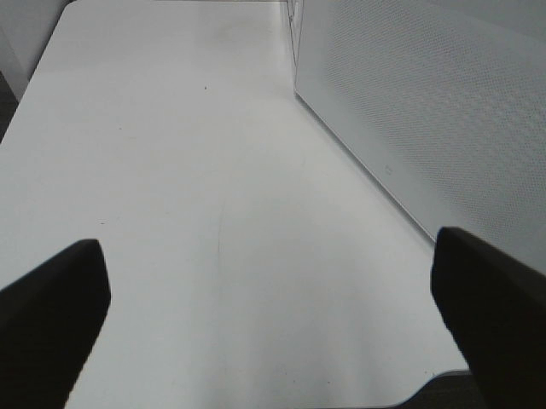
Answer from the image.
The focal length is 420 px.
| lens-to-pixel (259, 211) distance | 17.0 inches |
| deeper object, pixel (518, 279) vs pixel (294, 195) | pixel (294, 195) |
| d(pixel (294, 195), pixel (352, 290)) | 4.6 inches |
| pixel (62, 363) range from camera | 3.9 inches |
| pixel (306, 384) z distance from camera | 12.9 inches |
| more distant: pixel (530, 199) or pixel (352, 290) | pixel (352, 290) |
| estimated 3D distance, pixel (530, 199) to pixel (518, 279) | 9.2 inches |
